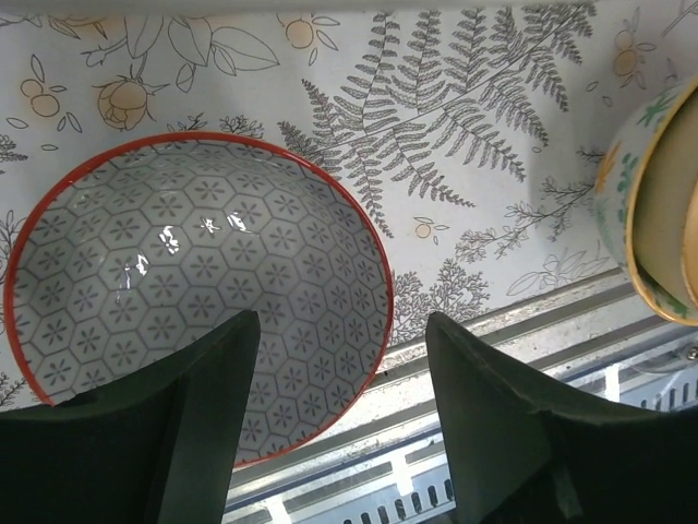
### I need to line up with the dish rack located at (376, 468). How far sideways (centimeters)? A rough figure will do.
Right by 2 centimeters

### distance left right from fingers to the tan bowl located at (665, 226)?
A: right by 12 centimeters
B: left by 12 centimeters
A

### How far forward until the jaws are level with the tan bowl located at (665, 226) (centimeters)? A rough figure will do.
3 centimeters

